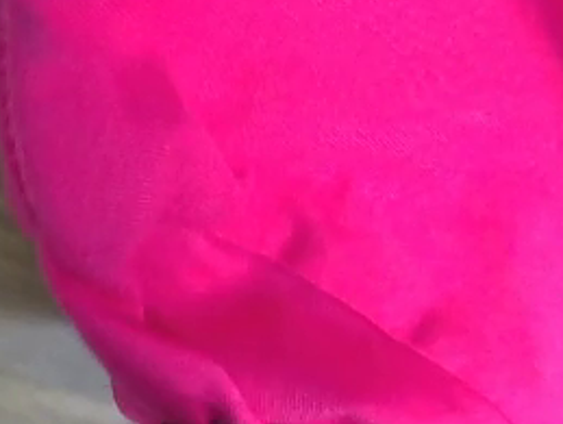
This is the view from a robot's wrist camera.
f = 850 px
How much distance separates the camera from the spot at (503, 207)? In mm, please. No need to be exact.
=> I'd say 169mm.
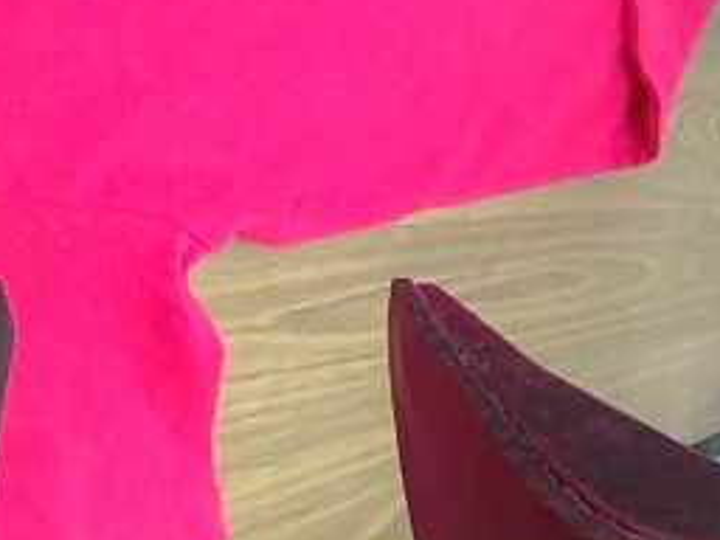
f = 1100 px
How much distance separates the camera from the spot at (184, 476)? In mm, please. No need to be exact.
=> I'd say 322mm.
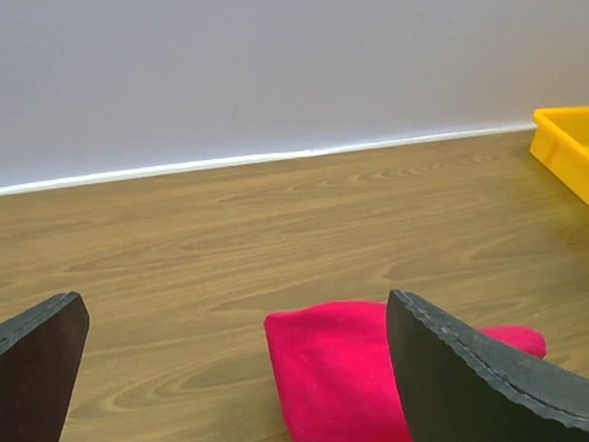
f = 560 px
How much distance separates the camera from the spot at (408, 74)? In mm, please. No need to be exact.
=> I'd say 765mm.
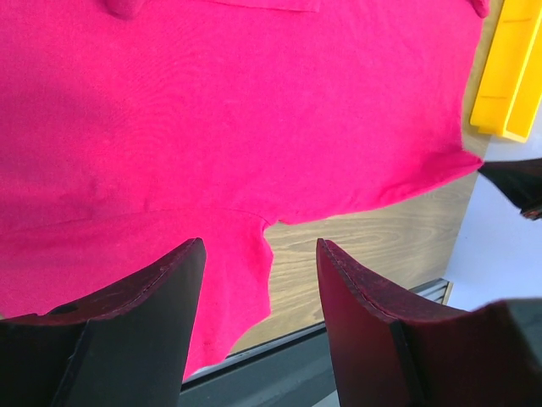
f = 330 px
How much distance separates the camera from the spot at (195, 275)? In mm, please. No need to be exact.
=> I'd say 131mm.
